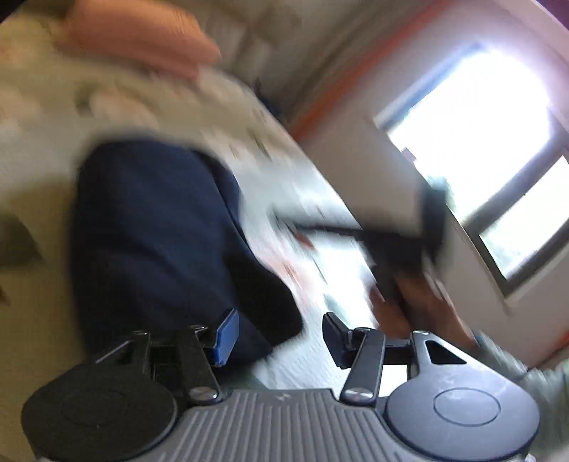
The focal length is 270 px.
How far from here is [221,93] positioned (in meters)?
1.04

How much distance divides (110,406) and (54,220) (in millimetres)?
307

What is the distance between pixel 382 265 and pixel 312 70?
211.9cm

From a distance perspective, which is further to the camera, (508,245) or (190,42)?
(508,245)

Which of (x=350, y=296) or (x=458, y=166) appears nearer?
(x=350, y=296)

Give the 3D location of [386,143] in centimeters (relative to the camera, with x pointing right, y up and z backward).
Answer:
(74.7, 77.8, -169.0)

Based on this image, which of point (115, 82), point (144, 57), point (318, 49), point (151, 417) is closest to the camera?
point (151, 417)

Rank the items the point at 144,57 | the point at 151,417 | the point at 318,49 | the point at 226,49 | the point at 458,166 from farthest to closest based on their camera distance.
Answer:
the point at 318,49
the point at 458,166
the point at 226,49
the point at 144,57
the point at 151,417

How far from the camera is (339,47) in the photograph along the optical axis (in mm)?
1596

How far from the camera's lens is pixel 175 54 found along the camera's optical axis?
723mm

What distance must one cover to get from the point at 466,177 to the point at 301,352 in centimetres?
174.3

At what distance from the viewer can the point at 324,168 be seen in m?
1.99

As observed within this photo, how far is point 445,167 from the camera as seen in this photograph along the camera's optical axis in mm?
1526

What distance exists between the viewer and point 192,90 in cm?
84.3

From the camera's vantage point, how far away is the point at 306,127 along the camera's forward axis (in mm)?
1970

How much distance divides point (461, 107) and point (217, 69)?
1.68 meters

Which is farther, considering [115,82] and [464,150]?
[464,150]

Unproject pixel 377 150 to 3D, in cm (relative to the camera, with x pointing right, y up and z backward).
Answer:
(69.2, 73.0, -172.9)

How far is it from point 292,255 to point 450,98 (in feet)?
6.00

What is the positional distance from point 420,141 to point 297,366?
1.85 metres

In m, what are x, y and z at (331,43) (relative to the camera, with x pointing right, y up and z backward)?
(0.402, 1.663, -1.625)

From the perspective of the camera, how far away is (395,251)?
0.798 ft

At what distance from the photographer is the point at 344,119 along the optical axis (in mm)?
1834
